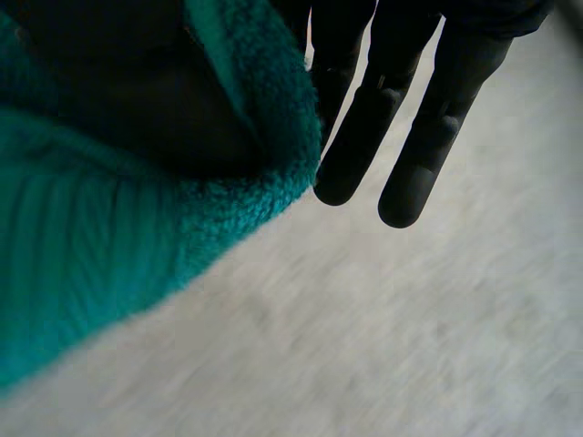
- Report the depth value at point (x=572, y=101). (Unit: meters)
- 0.87 m
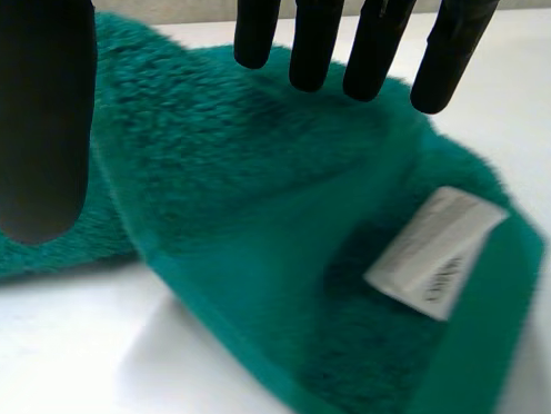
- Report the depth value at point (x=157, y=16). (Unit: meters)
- 0.71 m
